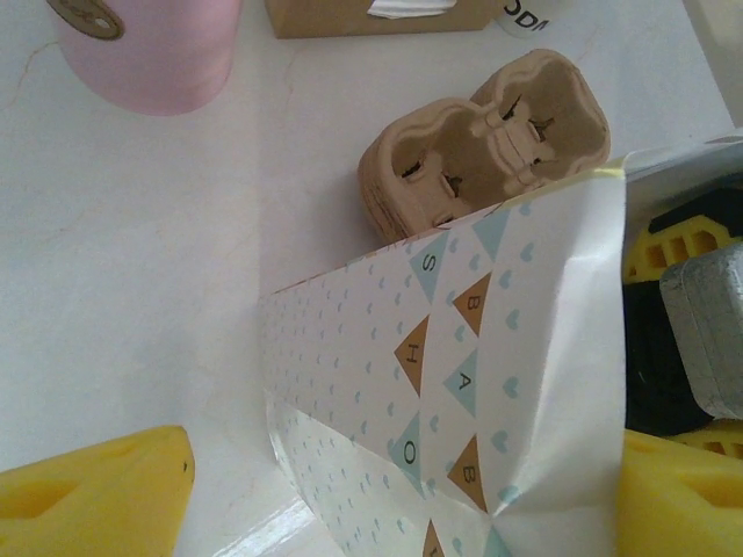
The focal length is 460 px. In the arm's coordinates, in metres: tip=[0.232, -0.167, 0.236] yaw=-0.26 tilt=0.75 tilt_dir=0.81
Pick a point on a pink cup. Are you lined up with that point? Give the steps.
Pink cup: at (156, 57)
Where the gripper would land, going straight down: (239, 396)
Offset right in the image ≈ -0.060 m
Offset up in the image ≈ 0.180 m
Image right, in the arm's axes = (cos(yaw), sin(yaw)) = (cos(-0.26), sin(-0.26)) = (0.966, -0.257)
Image up, in the arm's axes = (-sin(yaw), cos(yaw)) = (0.257, 0.966)
Move = offset right × image right + offset up × image up = -0.060 × (0.966, -0.257) + 0.180 × (0.257, 0.966) = (-0.012, 0.189) m
New position = tip + move = (0.232, -0.167) + (-0.012, 0.189) = (0.220, 0.022) m
Distance to move = √((-0.012)² + 0.189²) = 0.189 m
Lined up (within 0.02 m)? 0.189 ≥ 0.02, so no
